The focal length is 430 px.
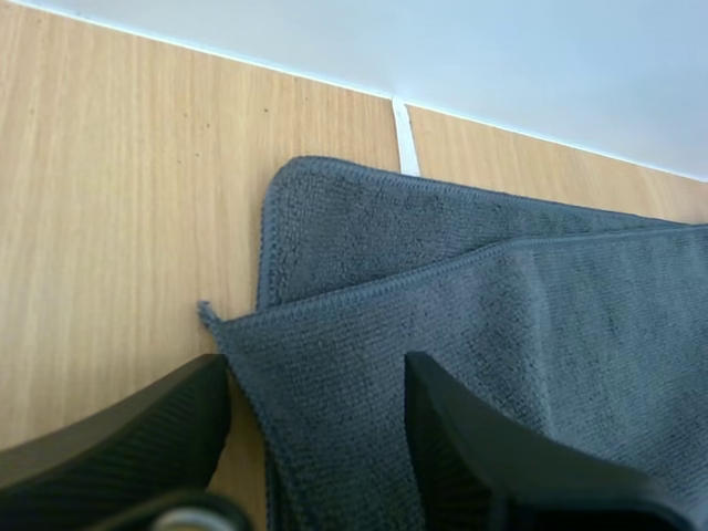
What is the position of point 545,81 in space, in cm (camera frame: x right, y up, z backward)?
(8.2, 8.1, -18.9)

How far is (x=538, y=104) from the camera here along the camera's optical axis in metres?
0.21

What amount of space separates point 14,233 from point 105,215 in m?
0.02

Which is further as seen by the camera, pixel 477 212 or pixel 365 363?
pixel 477 212

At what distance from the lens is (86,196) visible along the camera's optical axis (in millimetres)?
121

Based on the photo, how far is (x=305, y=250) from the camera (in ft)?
0.46

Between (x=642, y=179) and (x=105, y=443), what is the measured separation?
325 millimetres

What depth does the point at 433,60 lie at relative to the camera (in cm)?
16.9

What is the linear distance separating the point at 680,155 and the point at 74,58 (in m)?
0.34

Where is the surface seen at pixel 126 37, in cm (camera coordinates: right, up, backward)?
(-7.6, 7.4, -13.8)

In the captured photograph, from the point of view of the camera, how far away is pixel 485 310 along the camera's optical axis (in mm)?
176

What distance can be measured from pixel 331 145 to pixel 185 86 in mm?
54

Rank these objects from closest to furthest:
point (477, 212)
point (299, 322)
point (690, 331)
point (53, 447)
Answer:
point (53, 447)
point (299, 322)
point (477, 212)
point (690, 331)

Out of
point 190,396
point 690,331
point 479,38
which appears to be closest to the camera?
point 190,396

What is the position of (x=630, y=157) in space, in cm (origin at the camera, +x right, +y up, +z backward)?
(17.3, 6.8, -27.5)

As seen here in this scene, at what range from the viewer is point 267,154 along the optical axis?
0.15 m

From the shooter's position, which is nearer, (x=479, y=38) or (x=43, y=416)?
(x=43, y=416)

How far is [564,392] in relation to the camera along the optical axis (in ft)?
0.61

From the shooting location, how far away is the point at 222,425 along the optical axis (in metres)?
0.11

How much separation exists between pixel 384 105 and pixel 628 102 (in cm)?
12.7

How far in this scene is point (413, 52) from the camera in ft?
0.54

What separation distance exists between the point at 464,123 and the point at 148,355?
0.559ft

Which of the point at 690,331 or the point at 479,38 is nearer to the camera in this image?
the point at 479,38
